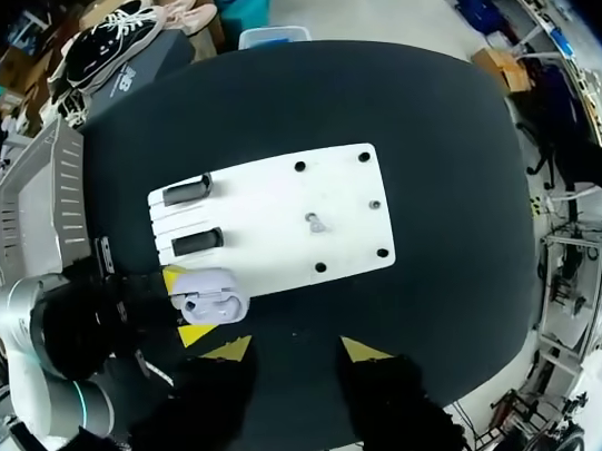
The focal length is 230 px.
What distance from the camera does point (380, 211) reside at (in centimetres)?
28.3

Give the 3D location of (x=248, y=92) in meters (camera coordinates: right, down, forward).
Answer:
(-0.069, -0.181, 0.276)

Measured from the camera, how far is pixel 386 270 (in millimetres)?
291

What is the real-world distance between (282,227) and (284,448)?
1.336 ft

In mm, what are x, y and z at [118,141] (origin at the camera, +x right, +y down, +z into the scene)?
(-276, -138, 264)

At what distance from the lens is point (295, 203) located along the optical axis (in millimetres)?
275

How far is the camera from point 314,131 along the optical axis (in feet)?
0.928

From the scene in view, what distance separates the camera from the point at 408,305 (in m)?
0.296

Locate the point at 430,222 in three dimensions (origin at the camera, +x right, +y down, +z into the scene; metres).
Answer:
(0.181, -0.009, 0.295)

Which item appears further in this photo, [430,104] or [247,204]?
[430,104]

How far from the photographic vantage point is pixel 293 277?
0.276 m

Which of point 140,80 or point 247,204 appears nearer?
point 247,204

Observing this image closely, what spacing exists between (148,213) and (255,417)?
35.6 centimetres

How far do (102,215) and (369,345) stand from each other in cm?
44.7

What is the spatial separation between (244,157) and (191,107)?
0.114 metres

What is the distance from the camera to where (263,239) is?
0.273 meters

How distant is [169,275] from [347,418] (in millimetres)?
375

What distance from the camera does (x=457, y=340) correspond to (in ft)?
1.009

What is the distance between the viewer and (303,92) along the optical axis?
281 mm

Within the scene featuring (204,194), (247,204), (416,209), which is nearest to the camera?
(204,194)

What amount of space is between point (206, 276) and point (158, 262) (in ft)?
0.589

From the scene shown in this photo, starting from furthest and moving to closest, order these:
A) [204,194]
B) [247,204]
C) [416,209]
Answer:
[416,209]
[247,204]
[204,194]

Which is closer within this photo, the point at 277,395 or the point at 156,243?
the point at 156,243
